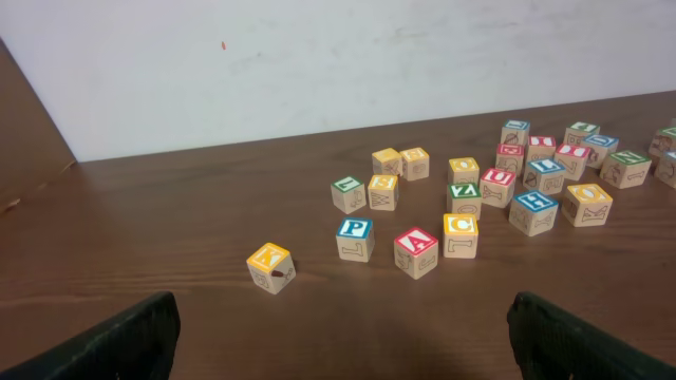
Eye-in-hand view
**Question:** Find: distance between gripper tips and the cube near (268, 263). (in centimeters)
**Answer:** 22.5 centimeters

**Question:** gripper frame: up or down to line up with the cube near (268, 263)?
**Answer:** down

